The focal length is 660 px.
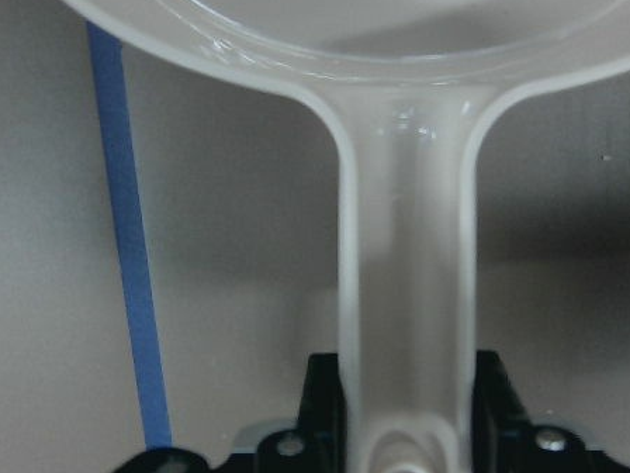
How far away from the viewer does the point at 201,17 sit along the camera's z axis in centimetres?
20.3

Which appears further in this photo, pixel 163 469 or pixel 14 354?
pixel 14 354

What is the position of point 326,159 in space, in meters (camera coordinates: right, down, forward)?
(0.004, -0.025, 0.215)

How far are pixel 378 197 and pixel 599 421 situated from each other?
0.439 feet

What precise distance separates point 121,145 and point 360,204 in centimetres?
9.7

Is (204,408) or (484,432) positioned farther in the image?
(204,408)

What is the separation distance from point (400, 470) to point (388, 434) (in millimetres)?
10

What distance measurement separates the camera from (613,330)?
0.726 feet

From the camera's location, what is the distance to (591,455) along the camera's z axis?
0.105 metres

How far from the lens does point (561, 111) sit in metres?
0.206

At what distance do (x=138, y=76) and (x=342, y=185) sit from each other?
0.091 meters

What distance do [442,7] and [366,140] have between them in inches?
2.72

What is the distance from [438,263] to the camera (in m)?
0.158

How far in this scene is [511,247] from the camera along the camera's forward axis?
217 mm

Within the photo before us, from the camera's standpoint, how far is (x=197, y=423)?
9.41 inches

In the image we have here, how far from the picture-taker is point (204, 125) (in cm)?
21.5

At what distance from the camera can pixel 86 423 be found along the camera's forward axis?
0.794 ft

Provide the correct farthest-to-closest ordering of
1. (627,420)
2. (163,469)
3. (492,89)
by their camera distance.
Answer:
1. (627,420)
2. (492,89)
3. (163,469)

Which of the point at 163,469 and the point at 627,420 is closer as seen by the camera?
the point at 163,469

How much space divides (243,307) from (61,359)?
0.221 ft

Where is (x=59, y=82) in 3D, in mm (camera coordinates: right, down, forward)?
(-81, -49, 215)

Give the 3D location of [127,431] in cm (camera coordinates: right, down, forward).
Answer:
(-6.7, 7.0, 24.2)

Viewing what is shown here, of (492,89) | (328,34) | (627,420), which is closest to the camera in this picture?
(492,89)
